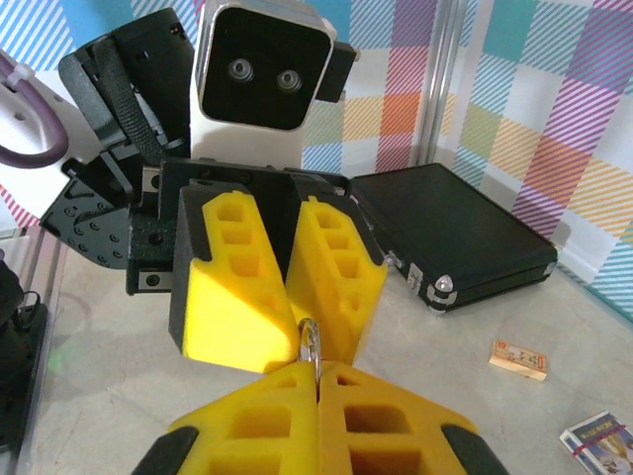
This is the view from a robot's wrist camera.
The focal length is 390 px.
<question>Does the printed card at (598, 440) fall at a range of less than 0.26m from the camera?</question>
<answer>No</answer>
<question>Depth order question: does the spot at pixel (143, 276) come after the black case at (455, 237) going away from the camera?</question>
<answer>No</answer>
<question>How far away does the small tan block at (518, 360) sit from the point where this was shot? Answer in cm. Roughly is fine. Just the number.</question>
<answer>45</answer>
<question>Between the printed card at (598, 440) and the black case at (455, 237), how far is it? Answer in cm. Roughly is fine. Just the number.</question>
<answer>28</answer>
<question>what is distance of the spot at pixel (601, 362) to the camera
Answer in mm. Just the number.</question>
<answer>466</answer>
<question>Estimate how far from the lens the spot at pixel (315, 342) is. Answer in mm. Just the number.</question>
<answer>99</answer>
